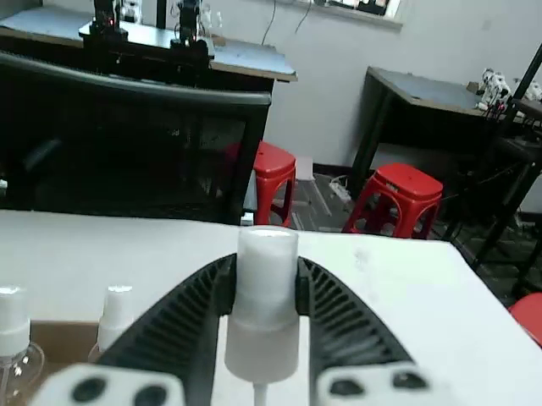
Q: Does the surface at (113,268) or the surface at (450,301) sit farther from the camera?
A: surface at (450,301)
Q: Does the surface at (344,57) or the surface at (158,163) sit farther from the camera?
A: surface at (344,57)
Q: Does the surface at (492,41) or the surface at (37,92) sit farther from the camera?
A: surface at (492,41)
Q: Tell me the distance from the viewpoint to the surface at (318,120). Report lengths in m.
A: 2.299
